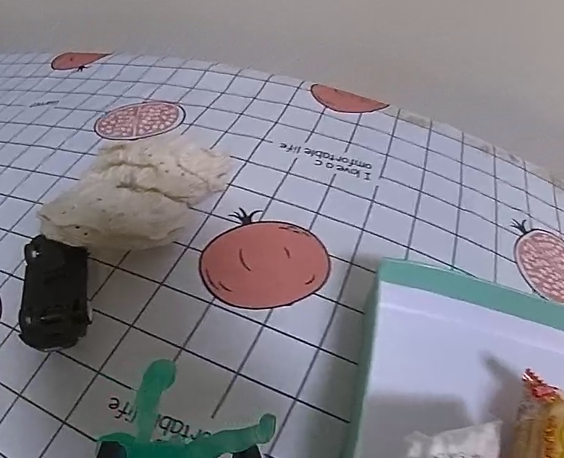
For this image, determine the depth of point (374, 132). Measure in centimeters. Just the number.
34.5

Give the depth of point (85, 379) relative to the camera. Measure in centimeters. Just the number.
18.2

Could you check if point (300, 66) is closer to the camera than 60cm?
yes

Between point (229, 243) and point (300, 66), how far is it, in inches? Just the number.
9.0

